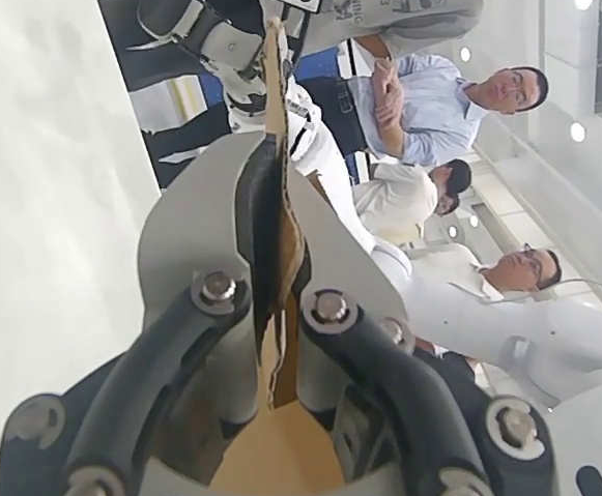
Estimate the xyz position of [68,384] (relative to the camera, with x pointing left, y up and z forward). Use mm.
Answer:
(209, -123, 455)

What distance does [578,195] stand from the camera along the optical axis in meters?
4.708

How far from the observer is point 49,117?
18.33 inches

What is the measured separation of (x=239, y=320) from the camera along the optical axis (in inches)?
3.53

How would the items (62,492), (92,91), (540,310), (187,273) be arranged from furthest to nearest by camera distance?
(540,310) → (92,91) → (187,273) → (62,492)

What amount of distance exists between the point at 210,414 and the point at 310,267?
0.107 ft

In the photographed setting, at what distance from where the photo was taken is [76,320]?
1.574 ft

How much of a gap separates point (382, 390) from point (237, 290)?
0.030 meters

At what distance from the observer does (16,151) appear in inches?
16.04

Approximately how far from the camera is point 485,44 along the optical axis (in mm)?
5053

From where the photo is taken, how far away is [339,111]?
143.5cm

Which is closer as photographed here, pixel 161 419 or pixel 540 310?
pixel 161 419

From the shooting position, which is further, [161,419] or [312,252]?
[312,252]

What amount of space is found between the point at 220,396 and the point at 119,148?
1.975 feet

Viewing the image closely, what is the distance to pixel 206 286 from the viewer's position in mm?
89

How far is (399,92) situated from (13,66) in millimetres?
1176

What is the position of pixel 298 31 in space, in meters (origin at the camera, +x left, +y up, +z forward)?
(0.002, 0.229, 0.504)

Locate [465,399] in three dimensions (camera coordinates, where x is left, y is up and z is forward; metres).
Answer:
(-0.026, -0.024, 0.083)

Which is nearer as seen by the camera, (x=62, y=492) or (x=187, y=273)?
(x=62, y=492)

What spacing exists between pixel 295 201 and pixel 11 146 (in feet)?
1.255

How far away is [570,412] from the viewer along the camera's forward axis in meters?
0.537

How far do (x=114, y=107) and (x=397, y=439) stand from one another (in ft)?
2.146

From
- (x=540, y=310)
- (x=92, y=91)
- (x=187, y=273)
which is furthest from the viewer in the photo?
(x=540, y=310)
